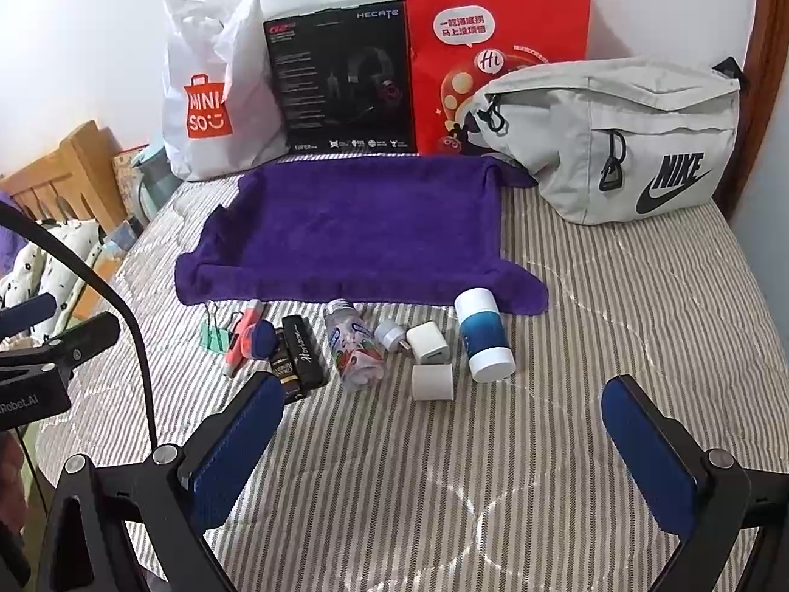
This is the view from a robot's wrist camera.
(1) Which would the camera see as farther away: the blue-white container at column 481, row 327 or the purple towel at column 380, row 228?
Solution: purple towel
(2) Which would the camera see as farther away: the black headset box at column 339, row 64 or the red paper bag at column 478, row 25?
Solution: black headset box
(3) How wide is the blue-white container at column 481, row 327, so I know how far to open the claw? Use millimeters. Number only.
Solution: 34
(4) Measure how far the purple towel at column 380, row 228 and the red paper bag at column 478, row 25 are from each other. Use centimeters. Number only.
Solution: 27.5
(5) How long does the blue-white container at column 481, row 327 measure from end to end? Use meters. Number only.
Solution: 0.080
